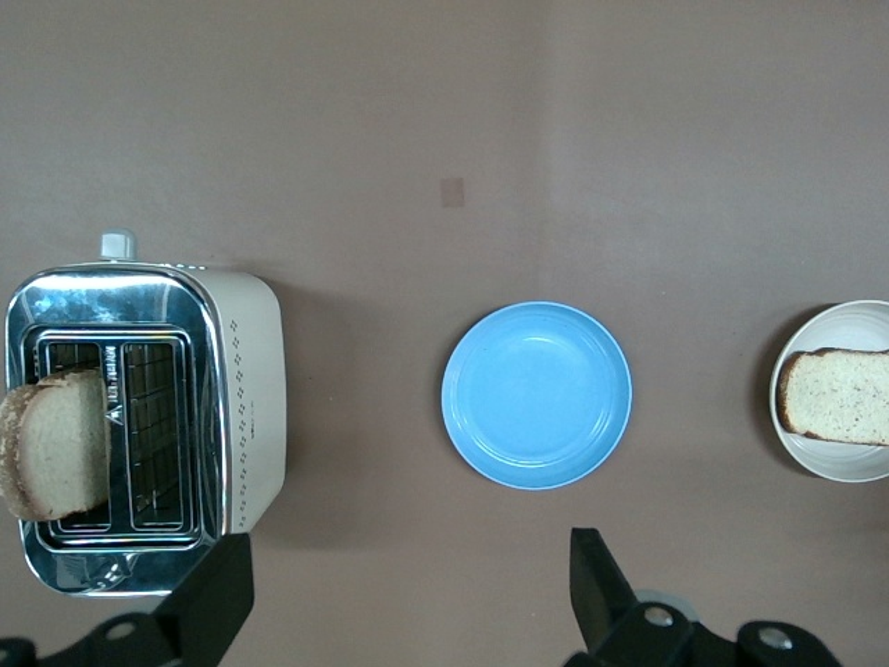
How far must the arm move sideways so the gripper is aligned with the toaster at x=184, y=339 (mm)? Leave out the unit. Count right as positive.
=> -179
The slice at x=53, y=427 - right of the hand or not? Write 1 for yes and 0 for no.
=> 0
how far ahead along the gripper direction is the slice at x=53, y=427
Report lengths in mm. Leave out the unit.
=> 196
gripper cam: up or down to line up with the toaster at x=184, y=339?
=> up
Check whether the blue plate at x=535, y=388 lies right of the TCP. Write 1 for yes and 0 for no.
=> 1
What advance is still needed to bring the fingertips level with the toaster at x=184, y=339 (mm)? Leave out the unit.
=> 222
